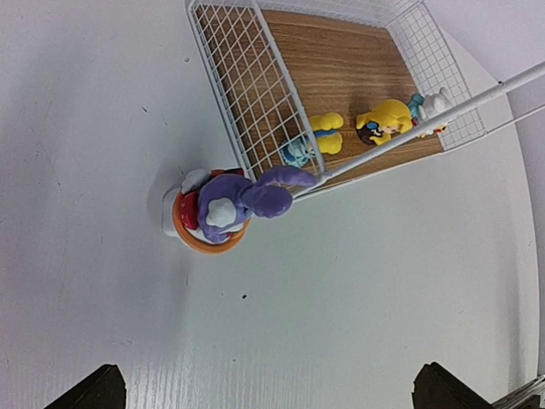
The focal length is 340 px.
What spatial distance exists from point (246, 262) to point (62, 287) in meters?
0.13

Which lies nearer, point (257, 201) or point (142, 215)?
point (257, 201)

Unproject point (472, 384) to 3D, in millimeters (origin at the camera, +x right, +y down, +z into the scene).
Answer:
(274, 244, 368)

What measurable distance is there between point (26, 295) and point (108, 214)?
0.08 m

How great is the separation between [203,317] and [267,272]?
6.0cm

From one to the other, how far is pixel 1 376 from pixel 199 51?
28.7 cm

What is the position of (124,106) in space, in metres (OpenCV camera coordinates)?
(-0.108, -0.073, 0.228)

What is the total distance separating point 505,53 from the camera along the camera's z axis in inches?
25.85

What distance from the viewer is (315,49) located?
33.0cm

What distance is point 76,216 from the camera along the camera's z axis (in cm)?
19.5

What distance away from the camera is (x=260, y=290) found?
249 mm

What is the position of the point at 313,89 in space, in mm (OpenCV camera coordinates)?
(38, -108, 310)

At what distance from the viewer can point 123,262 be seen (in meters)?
0.20

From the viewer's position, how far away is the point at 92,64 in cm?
22.0

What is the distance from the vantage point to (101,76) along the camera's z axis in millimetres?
223

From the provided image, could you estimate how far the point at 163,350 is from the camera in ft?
0.66

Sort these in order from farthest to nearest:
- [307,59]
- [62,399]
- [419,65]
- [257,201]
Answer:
[419,65] → [307,59] → [257,201] → [62,399]

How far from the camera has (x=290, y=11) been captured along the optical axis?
1.114 feet

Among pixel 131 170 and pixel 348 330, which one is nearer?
pixel 131 170

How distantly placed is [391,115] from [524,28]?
63.5 cm

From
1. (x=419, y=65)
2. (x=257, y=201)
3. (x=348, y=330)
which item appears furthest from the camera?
(x=419, y=65)

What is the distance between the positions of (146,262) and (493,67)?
91.0cm

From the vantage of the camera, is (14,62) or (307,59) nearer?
(14,62)
